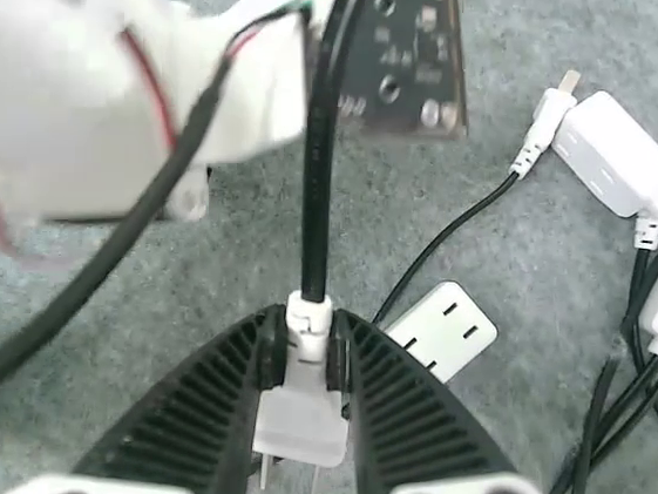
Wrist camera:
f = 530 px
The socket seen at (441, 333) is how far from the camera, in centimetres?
21.9 cm
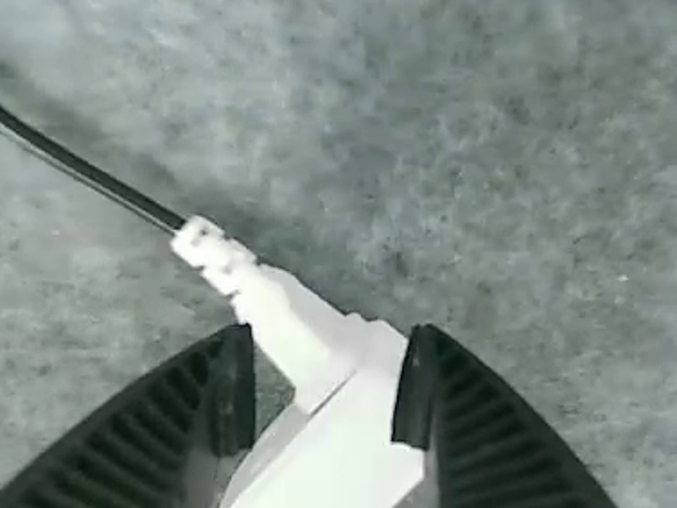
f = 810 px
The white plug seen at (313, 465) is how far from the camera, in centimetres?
14.1 cm
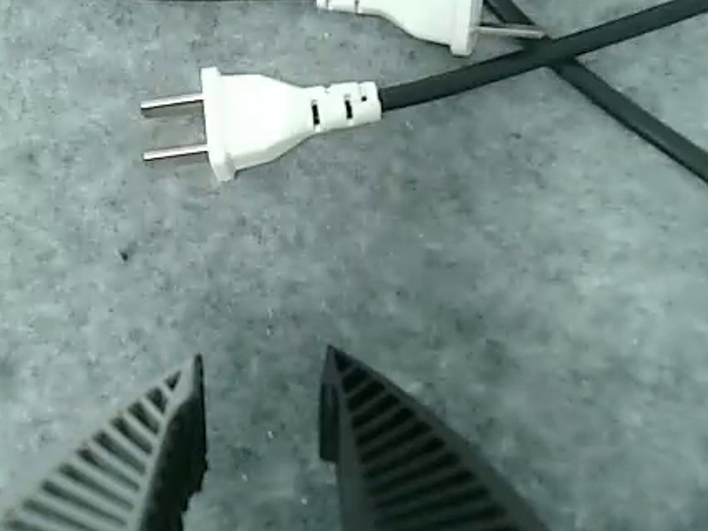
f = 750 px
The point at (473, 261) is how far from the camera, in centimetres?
14.3 cm
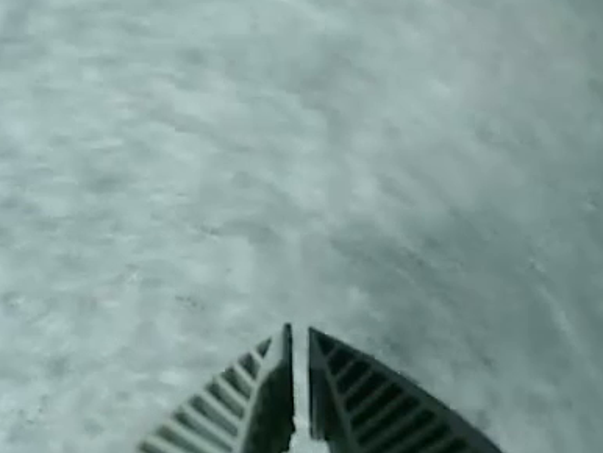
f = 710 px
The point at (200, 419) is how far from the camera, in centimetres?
9.6 cm
